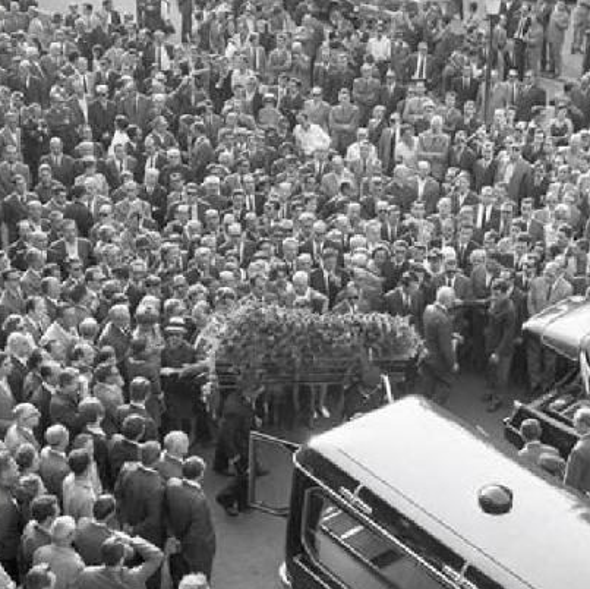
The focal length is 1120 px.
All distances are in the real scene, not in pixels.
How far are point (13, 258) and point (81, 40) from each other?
8458 millimetres

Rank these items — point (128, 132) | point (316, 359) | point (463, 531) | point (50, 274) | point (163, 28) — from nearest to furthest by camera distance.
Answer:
point (463, 531) → point (316, 359) → point (50, 274) → point (128, 132) → point (163, 28)

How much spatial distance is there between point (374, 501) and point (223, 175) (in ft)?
25.6

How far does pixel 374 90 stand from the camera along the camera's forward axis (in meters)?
19.0

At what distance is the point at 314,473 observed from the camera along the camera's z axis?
844cm

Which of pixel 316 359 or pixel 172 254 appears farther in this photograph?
pixel 172 254

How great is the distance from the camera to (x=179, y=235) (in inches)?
520

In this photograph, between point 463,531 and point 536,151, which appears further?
point 536,151

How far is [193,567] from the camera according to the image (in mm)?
8922

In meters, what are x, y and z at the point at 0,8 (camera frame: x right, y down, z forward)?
(-5.33, -5.19, 20.87)

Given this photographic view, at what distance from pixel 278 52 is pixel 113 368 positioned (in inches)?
448

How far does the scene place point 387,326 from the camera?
33.4ft

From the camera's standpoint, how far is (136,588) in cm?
779

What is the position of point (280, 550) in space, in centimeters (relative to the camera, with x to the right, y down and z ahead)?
(-13, 230, 1004)

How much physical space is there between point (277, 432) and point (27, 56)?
32.7 ft

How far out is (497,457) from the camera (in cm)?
835

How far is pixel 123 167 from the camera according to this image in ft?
50.2

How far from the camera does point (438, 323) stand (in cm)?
1149

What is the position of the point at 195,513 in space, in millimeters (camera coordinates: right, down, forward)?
(-767, 1686, 8620)

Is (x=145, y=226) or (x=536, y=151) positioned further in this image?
(x=536, y=151)

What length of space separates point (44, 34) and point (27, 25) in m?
0.60

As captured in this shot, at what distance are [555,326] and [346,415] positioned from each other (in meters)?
2.28

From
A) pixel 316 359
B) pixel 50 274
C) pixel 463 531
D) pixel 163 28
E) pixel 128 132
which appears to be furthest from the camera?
pixel 163 28
